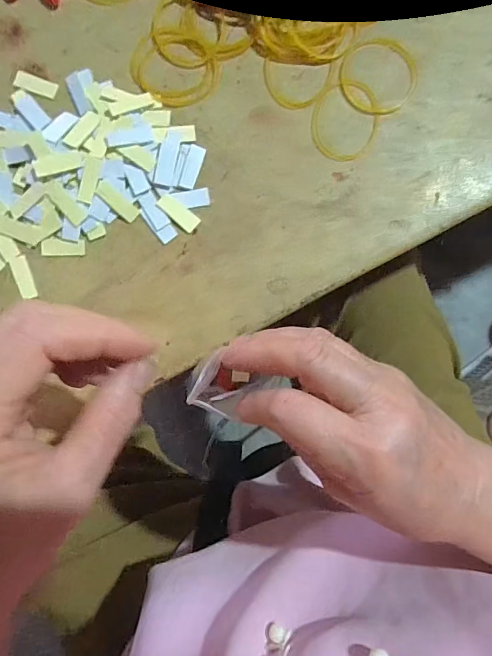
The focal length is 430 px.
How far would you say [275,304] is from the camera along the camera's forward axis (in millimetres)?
271

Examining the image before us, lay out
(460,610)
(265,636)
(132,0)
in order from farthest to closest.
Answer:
(132,0)
(265,636)
(460,610)

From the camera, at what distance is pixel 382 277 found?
0.383 metres

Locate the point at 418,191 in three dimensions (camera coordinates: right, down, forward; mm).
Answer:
(109, -87, 271)

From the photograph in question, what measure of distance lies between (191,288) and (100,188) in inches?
3.28

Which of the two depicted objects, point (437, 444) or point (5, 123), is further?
point (5, 123)

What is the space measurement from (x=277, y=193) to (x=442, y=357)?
23.6cm

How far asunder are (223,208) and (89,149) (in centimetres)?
9.0

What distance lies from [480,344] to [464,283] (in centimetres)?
14.3

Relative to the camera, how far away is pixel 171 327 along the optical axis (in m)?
0.271

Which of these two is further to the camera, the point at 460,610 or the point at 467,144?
the point at 467,144

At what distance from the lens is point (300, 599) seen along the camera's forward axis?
26.7 cm

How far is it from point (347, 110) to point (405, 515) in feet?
0.780

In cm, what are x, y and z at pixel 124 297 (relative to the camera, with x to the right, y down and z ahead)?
(-7.7, -1.9, 27.1)

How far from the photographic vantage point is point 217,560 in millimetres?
323

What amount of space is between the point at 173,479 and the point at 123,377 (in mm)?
341

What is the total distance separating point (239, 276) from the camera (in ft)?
0.892

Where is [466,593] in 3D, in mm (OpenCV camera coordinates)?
(118, 142, 229)

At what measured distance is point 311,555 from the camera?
11.49 inches

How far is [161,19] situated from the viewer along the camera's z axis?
0.278 metres

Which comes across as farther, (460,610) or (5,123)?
(5,123)

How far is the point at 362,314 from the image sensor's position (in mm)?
386

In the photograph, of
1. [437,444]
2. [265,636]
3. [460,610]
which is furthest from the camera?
[265,636]
